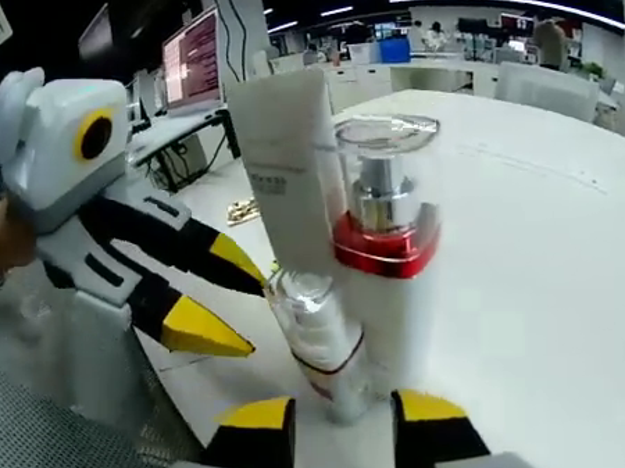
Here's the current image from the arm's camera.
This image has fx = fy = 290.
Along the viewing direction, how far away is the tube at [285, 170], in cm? 12.0cm
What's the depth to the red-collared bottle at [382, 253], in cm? 9.9cm
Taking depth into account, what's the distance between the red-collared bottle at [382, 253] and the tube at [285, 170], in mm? 54mm
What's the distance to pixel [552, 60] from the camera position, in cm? 200.3cm
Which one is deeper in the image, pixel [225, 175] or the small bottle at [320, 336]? Pixel [225, 175]
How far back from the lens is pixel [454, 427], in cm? 6.4cm
